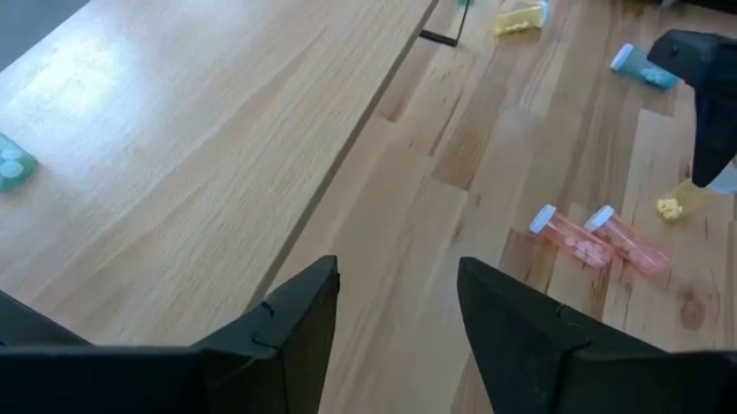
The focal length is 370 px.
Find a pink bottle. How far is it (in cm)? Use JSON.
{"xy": [574, 240], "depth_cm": 31.8}
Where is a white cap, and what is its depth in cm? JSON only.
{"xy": [548, 208], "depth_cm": 31.2}
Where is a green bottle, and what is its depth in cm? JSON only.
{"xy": [19, 162], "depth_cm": 17.3}
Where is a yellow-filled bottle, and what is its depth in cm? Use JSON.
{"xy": [515, 21], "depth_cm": 43.1}
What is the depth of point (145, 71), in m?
0.207
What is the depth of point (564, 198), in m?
0.338
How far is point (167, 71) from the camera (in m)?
0.207
